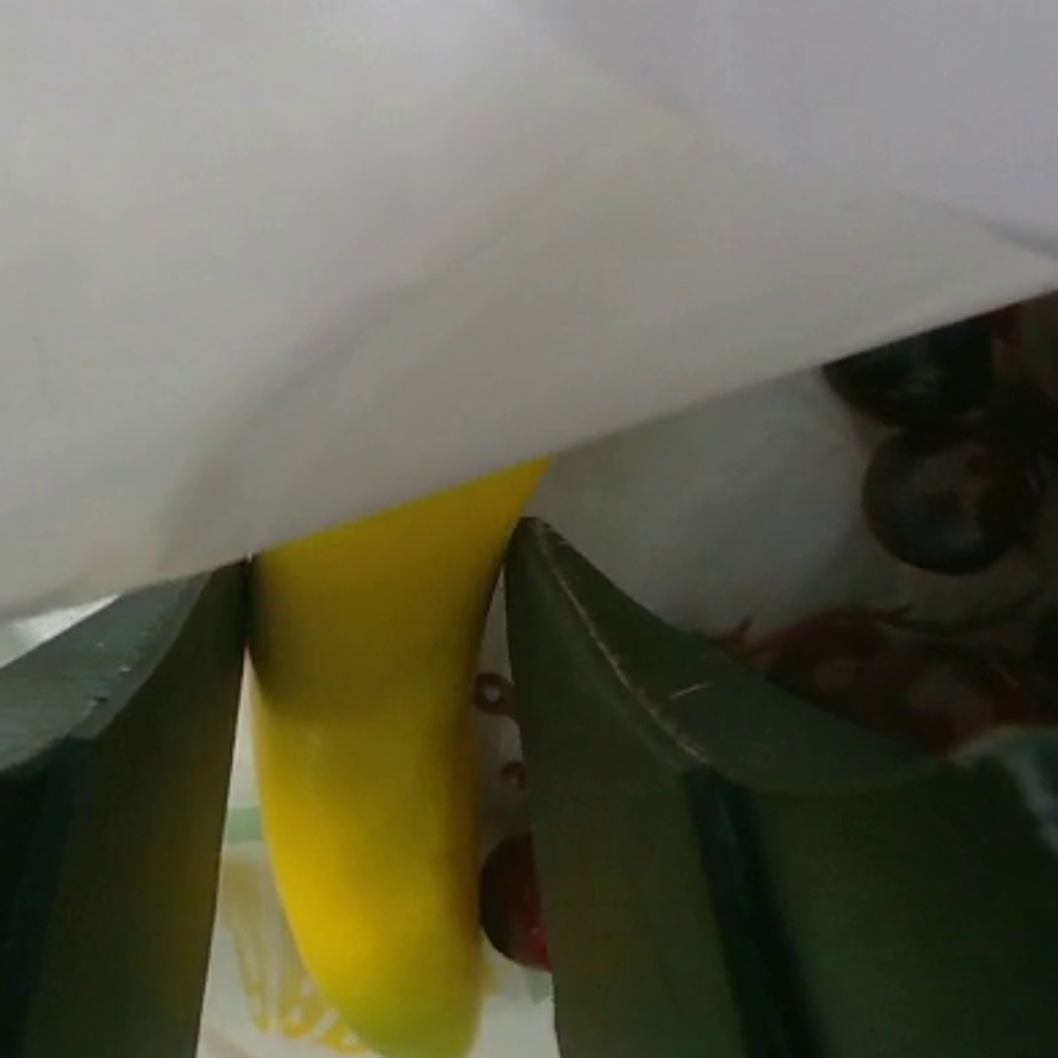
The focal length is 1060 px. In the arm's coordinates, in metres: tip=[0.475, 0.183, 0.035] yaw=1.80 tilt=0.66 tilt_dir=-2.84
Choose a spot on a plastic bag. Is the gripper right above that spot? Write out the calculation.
Plastic bag: pixel (185, 169)
Going straight down, the gripper lands at: (366, 524)
Offset right in the picture ≈ -0.016 m
Offset up in the picture ≈ 0.050 m
Picture right, in the arm's axes = (cos(yaw), sin(yaw)) = (cos(1.80), sin(1.80)) = (-0.227, 0.974)
Picture up, in the arm's axes = (-sin(yaw), cos(yaw)) = (-0.974, -0.227)
Move = offset right · picture right + offset up · picture up = -0.016 · (-0.227, 0.974) + 0.050 · (-0.974, -0.227) = (-0.045, -0.027) m
New position = tip + move = (0.475, 0.183) + (-0.045, -0.027) = (0.430, 0.156) m
Distance to move = √((-0.045)² + (-0.027)²) = 0.052 m
Lined up (within 0.02 m)? 0.052 ≥ 0.02, so no
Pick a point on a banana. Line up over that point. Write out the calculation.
Banana: pixel (369, 818)
Going straight down, the gripper lands at: (366, 524)
Offset right in the picture ≈ 0.002 m
Offset up in the picture ≈ -0.034 m
Picture right, in the arm's axes = (cos(yaw), sin(yaw)) = (cos(1.80), sin(1.80)) = (-0.227, 0.974)
Picture up, in the arm's axes = (-sin(yaw), cos(yaw)) = (-0.974, -0.227)
Move = offset right · picture right + offset up · picture up = 0.002 · (-0.227, 0.974) + (-0.034) · (-0.974, -0.227) = (0.033, 0.010) m
New position = tip + move = (0.475, 0.183) + (0.033, 0.010) = (0.508, 0.193) m
Distance to move = √(0.033² + 0.010²) = 0.034 m
Lined up to begin with (within 0.02 m)? 0.034 ≥ 0.02, so no
